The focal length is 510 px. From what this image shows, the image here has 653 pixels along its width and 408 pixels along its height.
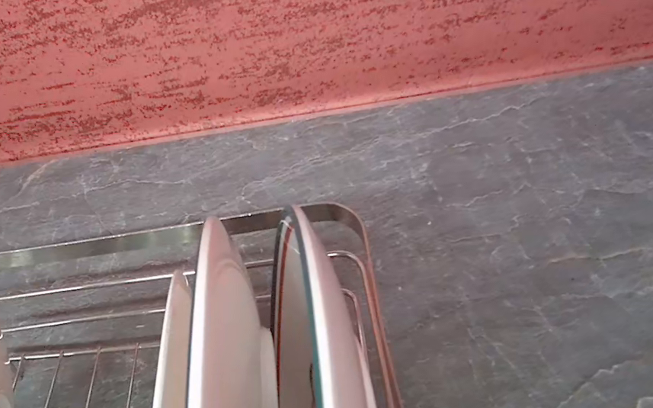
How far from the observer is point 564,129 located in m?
0.480

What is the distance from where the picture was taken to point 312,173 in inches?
18.64

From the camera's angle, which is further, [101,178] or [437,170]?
[101,178]

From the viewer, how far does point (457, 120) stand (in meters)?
0.499

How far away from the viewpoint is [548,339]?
356mm

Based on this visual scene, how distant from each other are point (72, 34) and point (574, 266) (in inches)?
17.89

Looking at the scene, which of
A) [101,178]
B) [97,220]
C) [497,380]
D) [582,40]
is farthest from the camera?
[582,40]

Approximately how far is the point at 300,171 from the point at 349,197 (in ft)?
0.183

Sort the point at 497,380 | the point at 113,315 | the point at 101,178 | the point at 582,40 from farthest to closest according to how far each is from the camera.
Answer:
the point at 582,40 → the point at 101,178 → the point at 113,315 → the point at 497,380

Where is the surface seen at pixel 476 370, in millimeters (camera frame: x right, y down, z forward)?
(88, 98, 344)

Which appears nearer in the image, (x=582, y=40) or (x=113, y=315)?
(x=113, y=315)

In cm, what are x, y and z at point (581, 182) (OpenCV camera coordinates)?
(18.3, -1.3, 44.0)

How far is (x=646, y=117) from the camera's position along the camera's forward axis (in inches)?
18.80

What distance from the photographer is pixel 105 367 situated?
354 mm

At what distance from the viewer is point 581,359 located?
34.7 cm

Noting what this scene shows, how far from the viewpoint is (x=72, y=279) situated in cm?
41.0

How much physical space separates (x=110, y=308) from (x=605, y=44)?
49.6cm

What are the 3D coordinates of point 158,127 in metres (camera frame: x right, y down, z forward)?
(-0.190, -0.079, 0.549)

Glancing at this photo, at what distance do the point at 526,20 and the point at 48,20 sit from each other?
436 millimetres

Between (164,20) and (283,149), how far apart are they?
0.158 metres

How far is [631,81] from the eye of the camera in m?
0.508

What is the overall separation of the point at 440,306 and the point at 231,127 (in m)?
0.272

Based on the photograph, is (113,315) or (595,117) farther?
(595,117)
